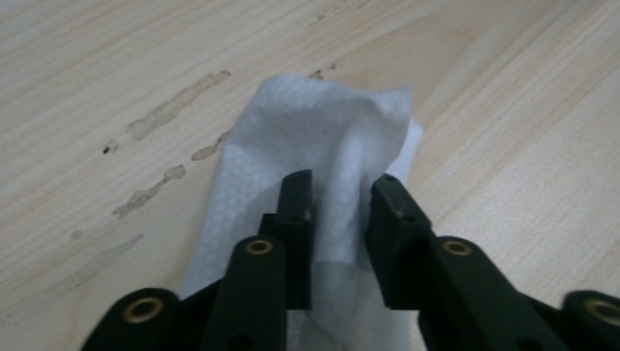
Input: Work out how far point (575,141) is from the camera's viewpoint. I need it in metres. Format: JSON
Output: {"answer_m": 0.126}
Input: Work out how far the wipe @ (322,132) is from the camera's viewpoint. I need it in metres. Format: JSON
Output: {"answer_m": 0.100}
Input: Work out how far point (280,176) is from the camera's viewpoint. I need it in metres. Format: JSON
Output: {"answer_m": 0.101}
Input: Work out how far point (208,38) is from the camera's viewpoint. I need it in metres. Format: JSON
Output: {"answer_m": 0.134}
Input: Work out how far point (59,101) is from the camera's viewpoint. I need it in metres. Format: JSON
Output: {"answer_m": 0.124}
